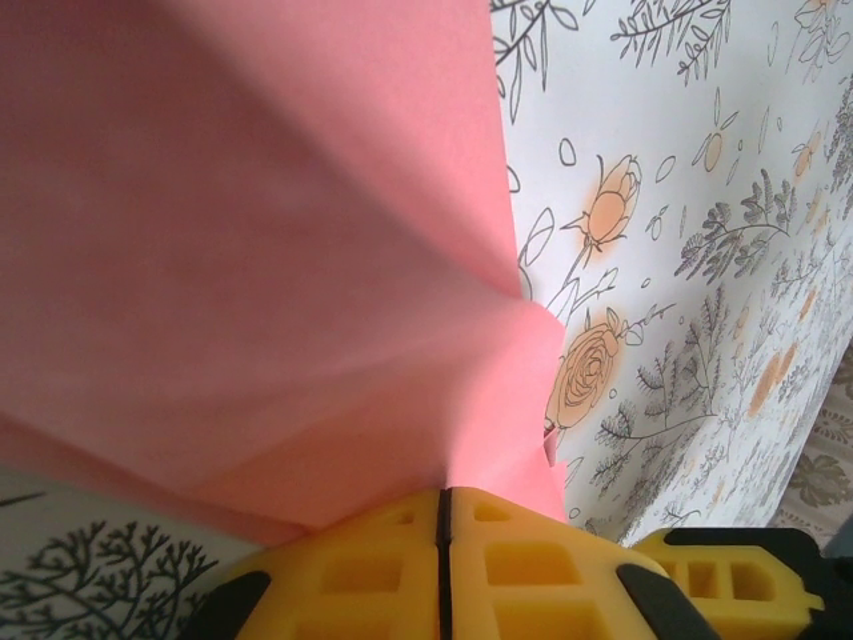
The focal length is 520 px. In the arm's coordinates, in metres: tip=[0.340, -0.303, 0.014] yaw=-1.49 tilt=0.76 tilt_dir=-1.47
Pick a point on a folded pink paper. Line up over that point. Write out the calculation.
Folded pink paper: pixel (240, 240)
Going straight down, the gripper lands at: (438, 508)
Offset right in the picture ≈ -0.029 m
Offset up in the picture ≈ 0.056 m
Picture right, in the arm's axes = (cos(yaw), sin(yaw)) = (cos(-1.49), sin(-1.49)) = (0.081, -0.997)
Picture up, in the arm's axes = (-sin(yaw), cos(yaw)) = (0.997, 0.081)
Move = offset right × picture right + offset up × picture up = -0.029 × (0.081, -0.997) + 0.056 × (0.997, 0.081) = (0.053, 0.033) m
Goal = tip + move = (0.340, -0.303) + (0.053, 0.033) = (0.393, -0.270) m
Distance to move = √(0.053² + 0.033²) = 0.062 m
Already lined up (within 0.02 m)? 0.062 ≥ 0.02, so no
